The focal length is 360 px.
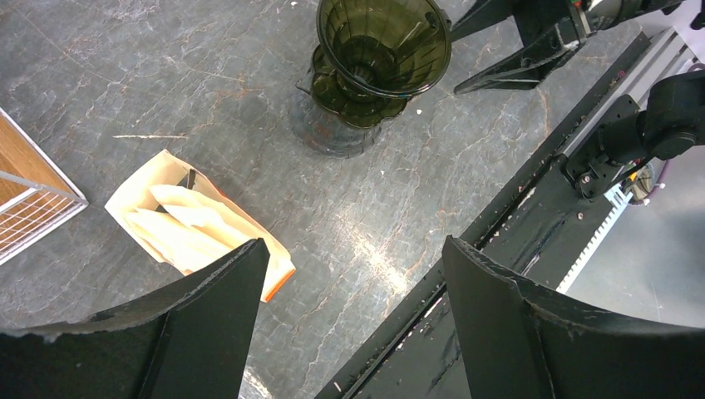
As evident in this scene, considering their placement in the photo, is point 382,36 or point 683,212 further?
point 683,212

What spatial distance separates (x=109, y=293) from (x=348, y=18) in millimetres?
329

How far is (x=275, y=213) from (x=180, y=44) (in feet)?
0.698

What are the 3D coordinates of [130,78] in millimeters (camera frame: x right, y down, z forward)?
(-236, -127, 370)

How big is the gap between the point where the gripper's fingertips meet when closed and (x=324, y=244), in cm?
25.5

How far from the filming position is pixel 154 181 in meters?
0.250

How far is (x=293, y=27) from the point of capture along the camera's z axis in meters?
0.433

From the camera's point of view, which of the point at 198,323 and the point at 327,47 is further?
the point at 327,47

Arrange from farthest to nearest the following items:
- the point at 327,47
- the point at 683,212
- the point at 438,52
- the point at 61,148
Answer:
the point at 683,212 → the point at 61,148 → the point at 438,52 → the point at 327,47

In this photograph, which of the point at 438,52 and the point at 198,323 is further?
the point at 438,52

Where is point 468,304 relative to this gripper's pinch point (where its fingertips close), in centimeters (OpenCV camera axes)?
(3.8, 1.5, -3.3)

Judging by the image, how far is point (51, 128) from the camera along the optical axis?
0.342 meters

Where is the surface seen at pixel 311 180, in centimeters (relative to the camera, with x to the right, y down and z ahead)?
(-5.3, -2.2, 40.7)

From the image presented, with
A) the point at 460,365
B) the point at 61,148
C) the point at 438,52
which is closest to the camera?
the point at 438,52

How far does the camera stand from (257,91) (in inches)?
16.00

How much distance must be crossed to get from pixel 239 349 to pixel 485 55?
0.522m

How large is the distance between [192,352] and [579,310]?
0.086 meters

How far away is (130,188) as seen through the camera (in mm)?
241

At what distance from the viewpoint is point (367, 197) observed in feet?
1.389

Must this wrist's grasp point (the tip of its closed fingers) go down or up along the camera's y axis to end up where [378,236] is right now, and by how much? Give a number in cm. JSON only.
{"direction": "down", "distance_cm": 2.4}

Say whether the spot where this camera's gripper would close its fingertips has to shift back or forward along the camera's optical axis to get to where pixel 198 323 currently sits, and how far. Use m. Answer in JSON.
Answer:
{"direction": "back", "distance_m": 0.064}

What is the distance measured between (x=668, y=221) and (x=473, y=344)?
63.2cm

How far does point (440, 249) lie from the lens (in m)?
0.439

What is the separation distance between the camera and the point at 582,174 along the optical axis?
50.8cm

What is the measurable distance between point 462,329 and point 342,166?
315 millimetres

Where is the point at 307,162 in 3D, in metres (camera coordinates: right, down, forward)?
(-0.058, -0.043, 0.409)

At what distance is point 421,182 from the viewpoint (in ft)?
1.466
